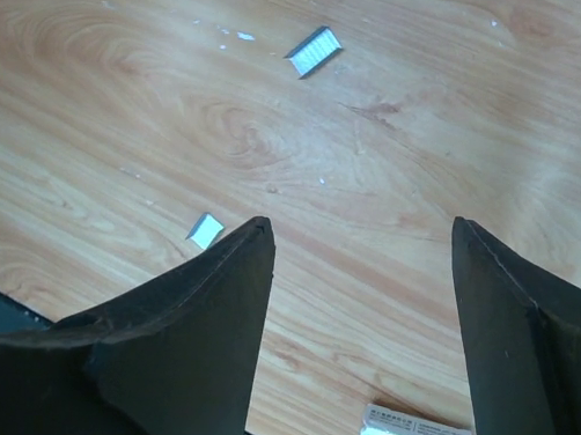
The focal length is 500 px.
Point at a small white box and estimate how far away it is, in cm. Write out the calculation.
Position in the image: (396, 432)
Edge pixels: (363, 428), (455, 428)
Span in pixels = 455 − 363 = 92 px
Actual span ≈ 4.6 cm
Depth = focal length × actual span / span in pixels = 500 × 4.6 / 92 = 25.0 cm
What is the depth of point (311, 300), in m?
0.26
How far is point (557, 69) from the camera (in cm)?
20.8
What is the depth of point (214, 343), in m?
0.09
